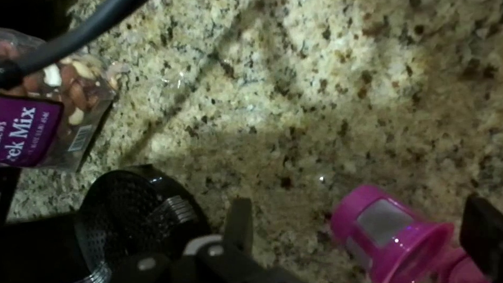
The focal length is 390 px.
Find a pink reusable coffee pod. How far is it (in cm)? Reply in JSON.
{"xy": [396, 243], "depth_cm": 17.5}
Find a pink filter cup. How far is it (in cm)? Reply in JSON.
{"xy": [462, 280], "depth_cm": 20.3}
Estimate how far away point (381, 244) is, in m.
0.179
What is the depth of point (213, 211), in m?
0.288
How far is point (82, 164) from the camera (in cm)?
35.9
